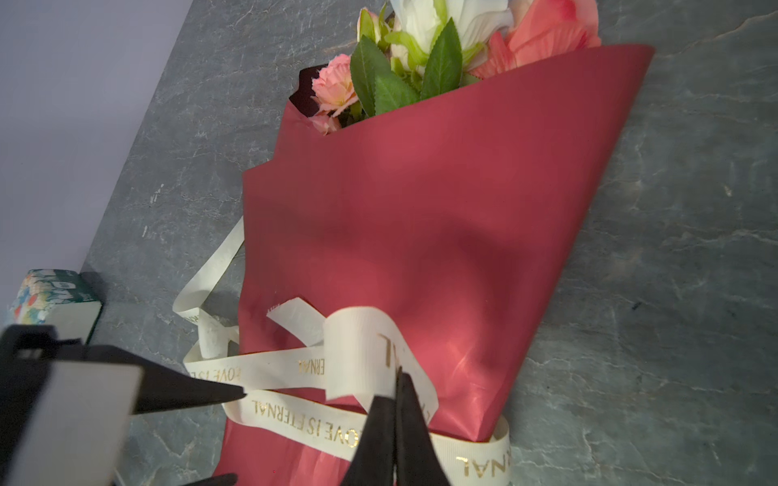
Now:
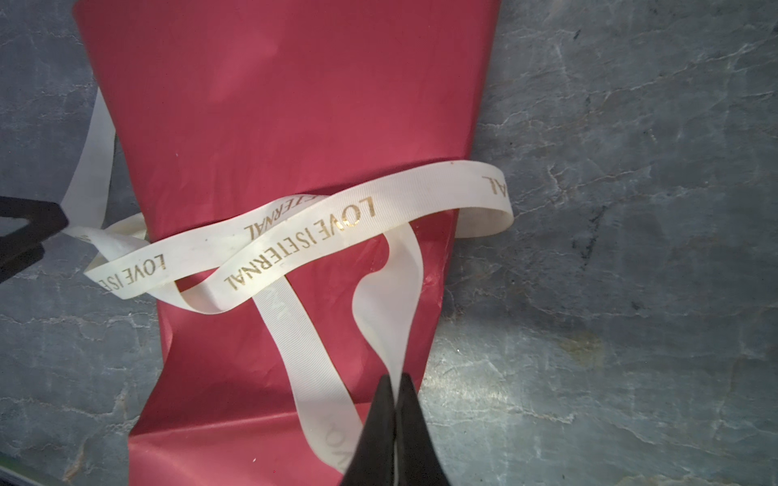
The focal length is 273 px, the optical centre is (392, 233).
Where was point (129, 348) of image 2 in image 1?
[205, 410]
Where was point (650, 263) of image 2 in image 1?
out of view
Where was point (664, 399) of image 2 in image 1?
out of view
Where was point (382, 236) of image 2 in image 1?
hidden
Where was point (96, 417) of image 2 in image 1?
[170, 453]
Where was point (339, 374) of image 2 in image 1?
out of view
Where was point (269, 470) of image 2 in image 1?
out of view
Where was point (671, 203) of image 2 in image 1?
out of view
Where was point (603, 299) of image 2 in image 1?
out of view
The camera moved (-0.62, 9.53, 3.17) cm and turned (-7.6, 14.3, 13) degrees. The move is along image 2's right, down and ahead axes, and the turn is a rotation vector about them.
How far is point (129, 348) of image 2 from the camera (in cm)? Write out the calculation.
Same point in image 1: (205, 410)
Lens distortion: small, but non-square pixels can throw off triangulation
Depth by eye ≈ 22.2 cm
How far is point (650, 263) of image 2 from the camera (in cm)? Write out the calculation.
Same point in image 1: out of view, so can't triangulate
Depth by eye ≈ 14.6 cm
